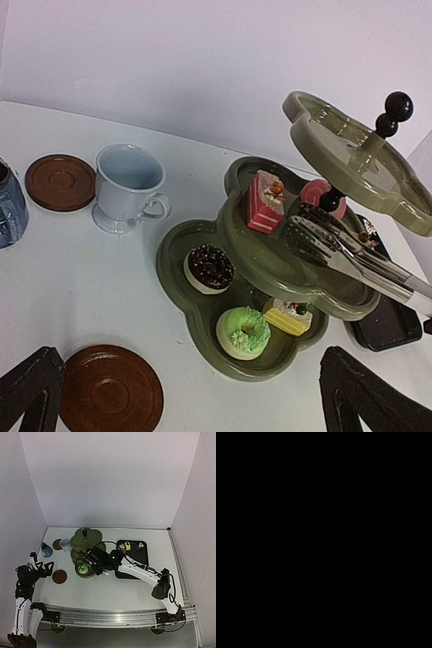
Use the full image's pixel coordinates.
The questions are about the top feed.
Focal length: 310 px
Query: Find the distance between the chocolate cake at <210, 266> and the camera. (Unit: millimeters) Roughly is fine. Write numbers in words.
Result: three hundred ninety-four millimetres
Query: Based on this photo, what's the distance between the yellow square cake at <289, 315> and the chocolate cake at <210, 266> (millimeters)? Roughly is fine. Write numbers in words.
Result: one hundred twenty-six millimetres
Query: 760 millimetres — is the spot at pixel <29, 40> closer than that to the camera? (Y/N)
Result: Y
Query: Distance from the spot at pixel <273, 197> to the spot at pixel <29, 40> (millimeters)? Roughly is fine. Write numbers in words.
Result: four hundred ninety-seven millimetres
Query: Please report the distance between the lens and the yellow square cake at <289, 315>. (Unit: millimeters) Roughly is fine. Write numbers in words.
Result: three hundred ninety millimetres
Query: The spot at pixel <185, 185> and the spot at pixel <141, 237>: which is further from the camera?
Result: the spot at pixel <185, 185>
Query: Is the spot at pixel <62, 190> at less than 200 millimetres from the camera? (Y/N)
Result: N
